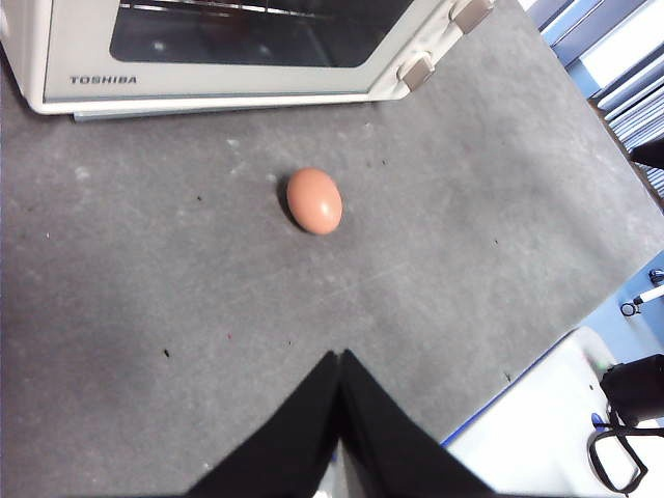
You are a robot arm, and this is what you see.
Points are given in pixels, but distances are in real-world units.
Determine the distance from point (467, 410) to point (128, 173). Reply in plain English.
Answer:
33.9 centimeters
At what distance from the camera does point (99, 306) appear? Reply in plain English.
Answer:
Approximately 29.3 centimeters.
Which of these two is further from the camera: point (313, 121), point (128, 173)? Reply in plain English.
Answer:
That would be point (313, 121).
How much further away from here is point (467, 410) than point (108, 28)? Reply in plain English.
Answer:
Point (467, 410) is farther by 15.1 centimeters.
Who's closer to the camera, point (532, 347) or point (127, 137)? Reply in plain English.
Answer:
It's point (127, 137).
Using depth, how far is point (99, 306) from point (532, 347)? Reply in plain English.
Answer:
They're about 41.8 centimeters apart.
